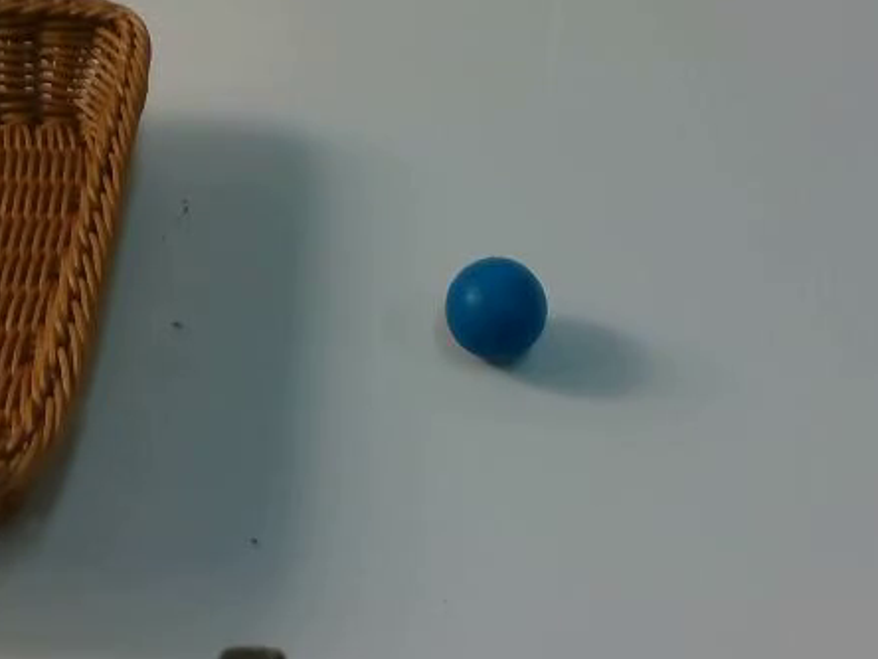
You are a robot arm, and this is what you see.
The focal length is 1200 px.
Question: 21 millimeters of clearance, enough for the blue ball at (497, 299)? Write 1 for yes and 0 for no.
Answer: 0

